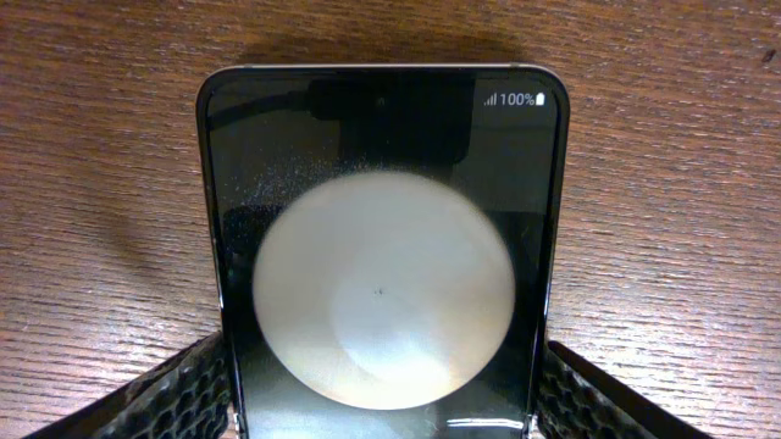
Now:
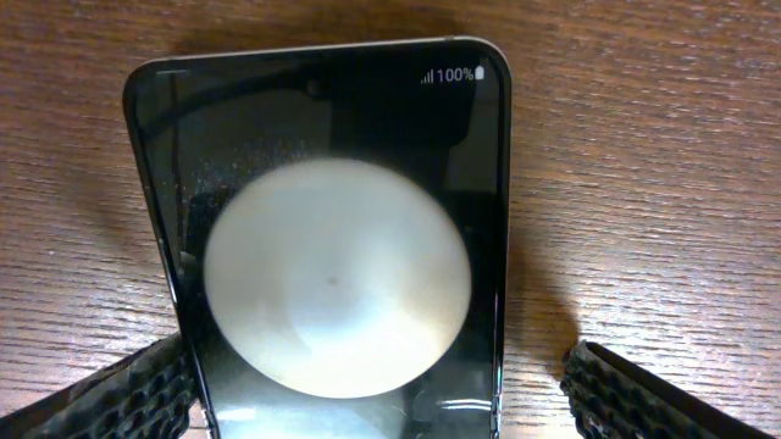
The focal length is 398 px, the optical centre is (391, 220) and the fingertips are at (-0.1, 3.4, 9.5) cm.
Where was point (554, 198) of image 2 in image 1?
[570, 244]
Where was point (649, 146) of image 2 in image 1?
[661, 197]
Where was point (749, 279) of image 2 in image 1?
[762, 324]
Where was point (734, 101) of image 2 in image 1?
[741, 156]
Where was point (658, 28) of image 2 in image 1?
[666, 89]
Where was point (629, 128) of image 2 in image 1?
[641, 180]
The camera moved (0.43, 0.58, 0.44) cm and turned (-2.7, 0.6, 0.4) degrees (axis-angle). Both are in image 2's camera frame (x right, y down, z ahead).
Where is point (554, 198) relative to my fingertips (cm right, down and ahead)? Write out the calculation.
Same point in image 1: (570, 244)
Lens distortion: small
Corrected for the turn = (570, 244) rotated by (2.7, -0.6, -0.4) degrees = (565, 224)
Parallax in y = 224 - 198 = 26 px
Pixels from centre = 224 - 220 = 4 px
Depth = (focal length * move down - pixels from centre * move ahead) / parallax = (398 * 0.58 - 4 * 0.44) / 26 = (230.84 - 1.76) / 26 = 229.08 / 26 = 8.8 cm
Right of the camera = (x - centre x) * depth / focal length = (554 - 391) * 8.8 / 398 = 3.6 cm
Down from the camera = (y - centre y) * depth / focal length = (198 - 220) * 8.8 / 398 = -0.5 cm
Offset = (right, down, depth) - fingertips = (3.6, -0.5, 8.8) - (-0.1, 3.4, 9.5) = (3.7, -3.9, -0.7) cm
Is that point where the fingertips would close? no
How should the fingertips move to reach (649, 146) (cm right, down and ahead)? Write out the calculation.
Same point in image 1: (661, 197)
Lens distortion: small
Corrected for the turn = (661, 197) rotated by (2.7, -0.6, -0.4) degrees = (656, 176)
Parallax in y = 176 - 146 = 30 px
Pixels from centre = 176 - 220 = -44 px
Depth = (focal length * move down - pixels from centre * move ahead) / parallax = (398 * 0.58 - (-44) * 0.44) / 30 = (230.84 - (-19.36)) / 30 = 250.2 / 30 = 8.3 cm
Right of the camera = (x - centre x) * depth / focal length = (649 - 391) * 8.3 / 398 = 5.4 cm
Down from the camera = (y - centre y) * depth / focal length = (146 - 220) * 8.3 / 398 = -1.5 cm
Offset = (right, down, depth) - fingertips = (5.4, -1.5, 8.3) - (-0.1, 3.4, 9.5) = (5.5, -4.9, -1.2) cm
Is that point where the fingertips would close? no
